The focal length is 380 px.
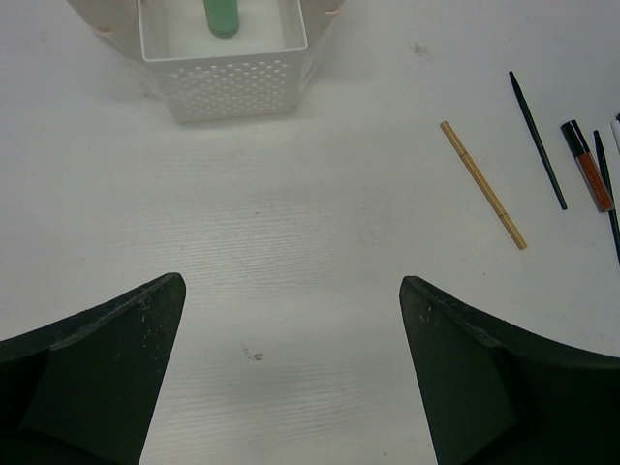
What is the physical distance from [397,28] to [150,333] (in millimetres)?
410

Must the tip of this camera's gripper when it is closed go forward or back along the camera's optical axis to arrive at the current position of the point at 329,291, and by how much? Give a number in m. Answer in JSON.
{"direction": "forward", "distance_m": 0.202}

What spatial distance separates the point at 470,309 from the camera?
0.104 m

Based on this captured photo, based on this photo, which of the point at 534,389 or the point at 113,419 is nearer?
the point at 534,389

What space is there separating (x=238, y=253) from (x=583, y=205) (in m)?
0.360

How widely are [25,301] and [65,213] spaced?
0.082 metres

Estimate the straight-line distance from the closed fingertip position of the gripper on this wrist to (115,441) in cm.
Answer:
7.7

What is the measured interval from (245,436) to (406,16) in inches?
17.69

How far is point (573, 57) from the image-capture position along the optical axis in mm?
422

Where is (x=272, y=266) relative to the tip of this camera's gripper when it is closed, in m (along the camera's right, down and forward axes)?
(-0.025, 0.009, 0.200)

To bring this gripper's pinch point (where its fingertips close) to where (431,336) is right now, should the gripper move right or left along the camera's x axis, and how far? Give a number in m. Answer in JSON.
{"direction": "right", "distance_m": 0.043}

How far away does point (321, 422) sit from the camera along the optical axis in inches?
13.06

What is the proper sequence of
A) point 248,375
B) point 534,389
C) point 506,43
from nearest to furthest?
point 534,389
point 248,375
point 506,43

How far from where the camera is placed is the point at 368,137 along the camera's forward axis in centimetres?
38.0

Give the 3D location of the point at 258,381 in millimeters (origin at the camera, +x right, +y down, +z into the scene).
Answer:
(-42, 125, 332)

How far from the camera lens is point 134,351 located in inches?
4.26

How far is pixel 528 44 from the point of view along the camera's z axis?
41.9cm

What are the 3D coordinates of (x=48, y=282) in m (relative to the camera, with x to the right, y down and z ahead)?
(-0.224, 0.038, 0.326)

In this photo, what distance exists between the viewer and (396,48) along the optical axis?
400mm

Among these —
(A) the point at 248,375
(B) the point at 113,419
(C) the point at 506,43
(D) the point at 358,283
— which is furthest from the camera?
(C) the point at 506,43

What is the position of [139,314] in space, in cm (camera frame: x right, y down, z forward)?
(-4.9, 2.2, 11.1)

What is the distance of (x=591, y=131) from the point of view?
40.9cm

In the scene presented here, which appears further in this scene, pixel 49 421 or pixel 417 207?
pixel 417 207

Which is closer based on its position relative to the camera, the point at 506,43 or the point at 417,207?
the point at 417,207

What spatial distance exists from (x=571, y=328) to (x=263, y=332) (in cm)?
30.3

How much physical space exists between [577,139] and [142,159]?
44.3cm

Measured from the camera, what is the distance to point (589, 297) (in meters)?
0.378
